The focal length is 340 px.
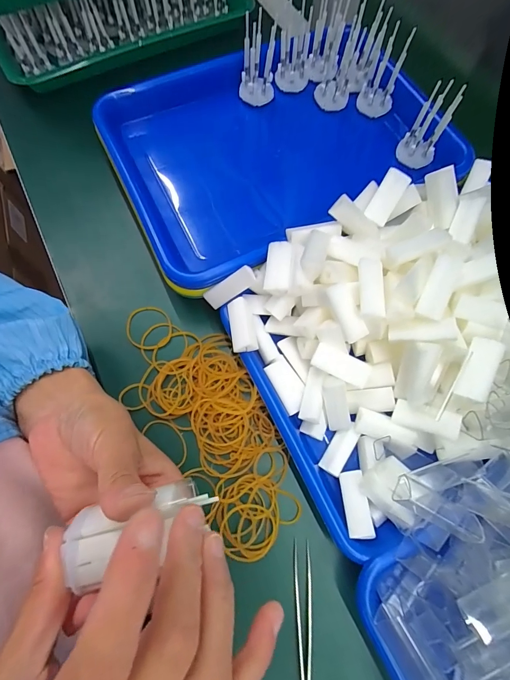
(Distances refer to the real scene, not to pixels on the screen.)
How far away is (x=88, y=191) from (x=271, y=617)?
0.717m

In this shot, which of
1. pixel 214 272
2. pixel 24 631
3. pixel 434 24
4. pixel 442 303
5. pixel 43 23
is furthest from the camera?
pixel 434 24

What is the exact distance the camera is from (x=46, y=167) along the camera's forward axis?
1.994ft

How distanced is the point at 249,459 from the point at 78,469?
5.05 inches

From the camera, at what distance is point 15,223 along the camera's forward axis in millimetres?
657

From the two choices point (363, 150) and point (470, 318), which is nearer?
point (470, 318)

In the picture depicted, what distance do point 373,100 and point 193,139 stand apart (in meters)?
0.211

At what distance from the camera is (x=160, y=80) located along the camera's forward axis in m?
0.359

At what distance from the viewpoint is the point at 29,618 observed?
0.484 feet

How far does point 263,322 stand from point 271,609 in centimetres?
20.4

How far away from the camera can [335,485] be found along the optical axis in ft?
0.897

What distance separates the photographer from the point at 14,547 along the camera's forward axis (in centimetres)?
19.1

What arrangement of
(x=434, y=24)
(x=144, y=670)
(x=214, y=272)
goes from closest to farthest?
(x=144, y=670)
(x=214, y=272)
(x=434, y=24)

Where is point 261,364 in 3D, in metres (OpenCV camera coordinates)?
(0.006, 0.020, 0.287)

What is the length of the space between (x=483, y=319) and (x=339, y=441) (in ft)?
0.464

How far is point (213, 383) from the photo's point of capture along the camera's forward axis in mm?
293

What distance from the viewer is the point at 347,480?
0.862 feet

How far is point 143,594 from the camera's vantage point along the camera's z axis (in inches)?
4.24

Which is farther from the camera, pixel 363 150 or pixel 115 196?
pixel 115 196

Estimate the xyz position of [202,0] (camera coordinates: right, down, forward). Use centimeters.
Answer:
(-7.0, -45.7, 45.4)

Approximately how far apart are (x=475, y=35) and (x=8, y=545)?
0.953 metres

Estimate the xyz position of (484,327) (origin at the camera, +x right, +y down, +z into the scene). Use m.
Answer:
(0.166, -0.009, 0.244)

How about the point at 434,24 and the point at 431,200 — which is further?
the point at 434,24
